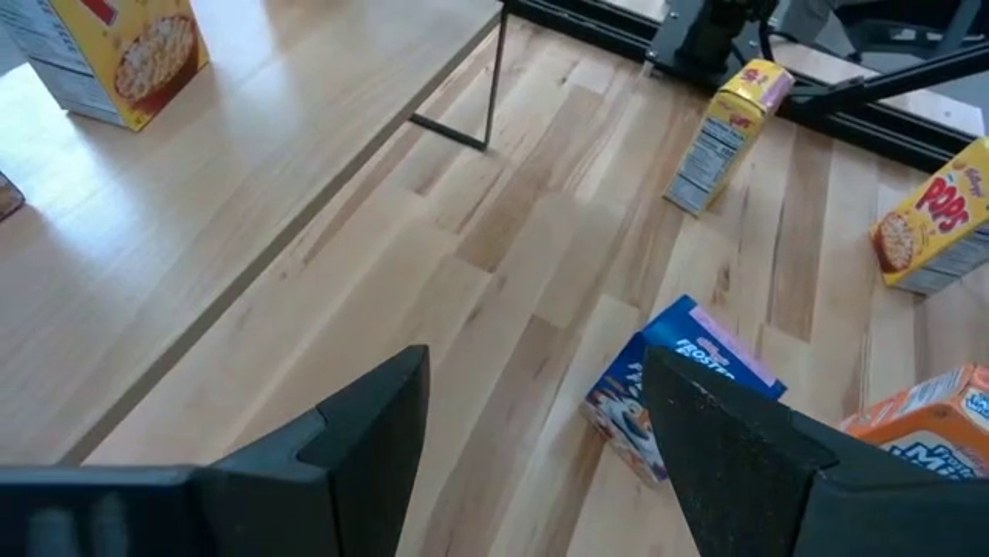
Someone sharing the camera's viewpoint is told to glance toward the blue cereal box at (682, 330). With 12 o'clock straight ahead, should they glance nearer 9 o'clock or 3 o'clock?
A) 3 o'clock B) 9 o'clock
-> A)
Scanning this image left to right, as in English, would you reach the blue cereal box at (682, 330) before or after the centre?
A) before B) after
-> B)
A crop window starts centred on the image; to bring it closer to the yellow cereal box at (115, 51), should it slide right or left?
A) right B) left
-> B)
